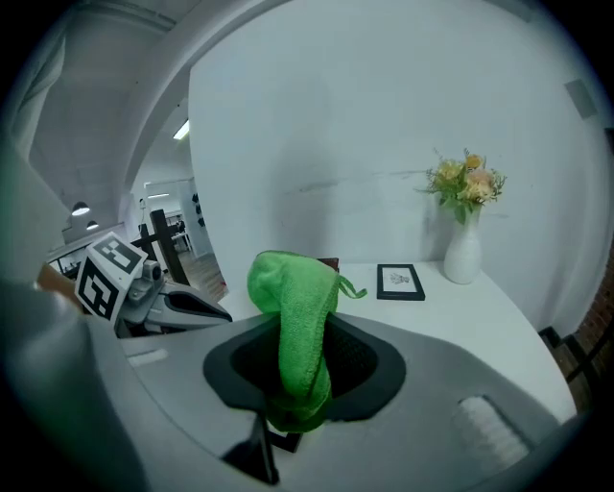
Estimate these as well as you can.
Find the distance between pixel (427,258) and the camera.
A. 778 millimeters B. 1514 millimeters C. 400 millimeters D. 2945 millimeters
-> C
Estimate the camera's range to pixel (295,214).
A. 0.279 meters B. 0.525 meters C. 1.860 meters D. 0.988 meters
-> B
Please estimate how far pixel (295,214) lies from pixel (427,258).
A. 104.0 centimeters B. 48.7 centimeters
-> B
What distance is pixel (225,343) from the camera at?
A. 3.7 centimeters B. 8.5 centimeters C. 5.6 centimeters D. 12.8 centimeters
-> C
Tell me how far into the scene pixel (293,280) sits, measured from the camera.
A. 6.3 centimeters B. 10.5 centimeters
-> B
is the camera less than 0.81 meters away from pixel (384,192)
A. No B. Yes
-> B
